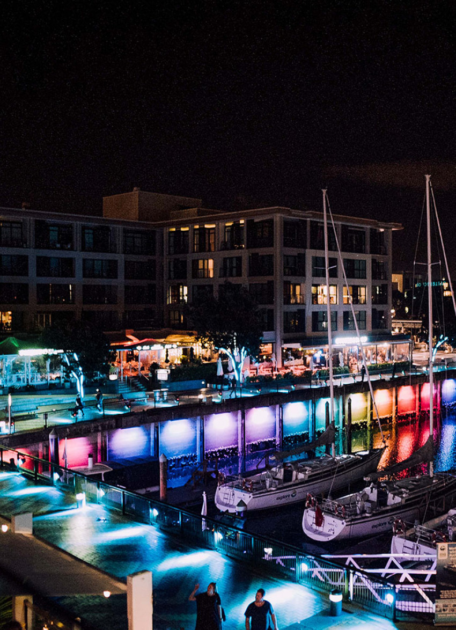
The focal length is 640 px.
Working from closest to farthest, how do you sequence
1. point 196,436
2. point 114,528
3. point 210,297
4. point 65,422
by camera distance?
1. point 114,528
2. point 65,422
3. point 196,436
4. point 210,297

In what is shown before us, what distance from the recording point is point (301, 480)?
34.3m

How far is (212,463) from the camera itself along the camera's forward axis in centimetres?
4291

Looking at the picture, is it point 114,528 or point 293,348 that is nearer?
point 114,528

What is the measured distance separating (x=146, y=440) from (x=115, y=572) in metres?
26.8

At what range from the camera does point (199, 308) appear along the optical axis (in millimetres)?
53969

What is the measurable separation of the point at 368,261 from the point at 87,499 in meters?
59.5

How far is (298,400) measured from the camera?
50.2 metres

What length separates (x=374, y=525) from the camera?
29094 mm

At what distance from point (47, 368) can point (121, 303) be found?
838 inches

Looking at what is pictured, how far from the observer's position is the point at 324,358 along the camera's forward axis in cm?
6856

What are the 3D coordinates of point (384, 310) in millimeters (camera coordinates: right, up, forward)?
(19183, 492, 78312)

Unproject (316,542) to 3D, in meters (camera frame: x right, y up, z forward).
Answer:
(3.99, -10.30, 28.97)

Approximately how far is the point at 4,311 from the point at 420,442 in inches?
1541

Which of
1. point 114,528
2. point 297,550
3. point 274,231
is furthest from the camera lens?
point 274,231

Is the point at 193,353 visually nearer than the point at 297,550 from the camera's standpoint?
No

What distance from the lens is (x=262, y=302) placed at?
216 feet

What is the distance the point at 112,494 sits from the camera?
20.6 metres

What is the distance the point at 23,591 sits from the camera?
447 inches

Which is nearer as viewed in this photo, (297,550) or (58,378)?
(297,550)

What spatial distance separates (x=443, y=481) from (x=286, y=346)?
32.8 m

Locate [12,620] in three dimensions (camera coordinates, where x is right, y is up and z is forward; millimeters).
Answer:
(-3821, -5397, 11336)

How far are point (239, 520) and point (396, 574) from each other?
9.64m
